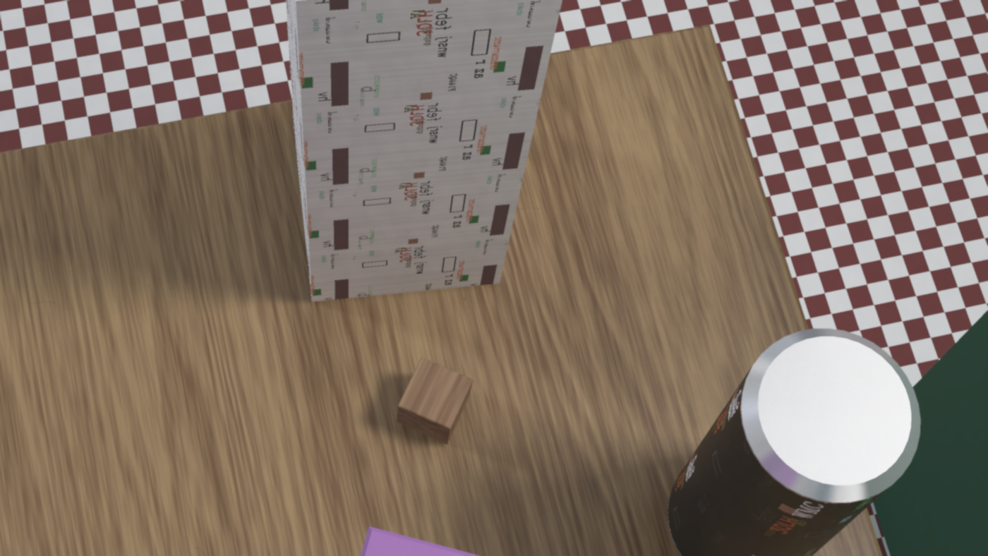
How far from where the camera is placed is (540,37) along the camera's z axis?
0.480m

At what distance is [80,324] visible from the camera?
63.7 cm

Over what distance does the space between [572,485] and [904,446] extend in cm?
15.7

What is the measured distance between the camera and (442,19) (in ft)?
1.523

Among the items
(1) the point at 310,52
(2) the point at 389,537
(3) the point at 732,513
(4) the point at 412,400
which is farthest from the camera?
(4) the point at 412,400

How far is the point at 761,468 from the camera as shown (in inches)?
19.82

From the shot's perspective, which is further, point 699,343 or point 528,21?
point 699,343

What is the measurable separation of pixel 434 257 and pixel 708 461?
0.131 metres

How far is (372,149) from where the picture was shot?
532 mm

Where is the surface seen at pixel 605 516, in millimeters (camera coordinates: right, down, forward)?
(40, 86, 626)

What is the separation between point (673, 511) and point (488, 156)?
0.493ft

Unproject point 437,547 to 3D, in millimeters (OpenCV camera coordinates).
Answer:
(-11, 51, 329)

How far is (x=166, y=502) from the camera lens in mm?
615

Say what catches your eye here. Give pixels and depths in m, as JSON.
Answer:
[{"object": "can", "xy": [797, 449], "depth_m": 0.499}]

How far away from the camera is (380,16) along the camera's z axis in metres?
0.458

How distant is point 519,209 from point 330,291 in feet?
0.266

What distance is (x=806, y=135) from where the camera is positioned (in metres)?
1.704

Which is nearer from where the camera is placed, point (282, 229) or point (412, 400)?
point (412, 400)
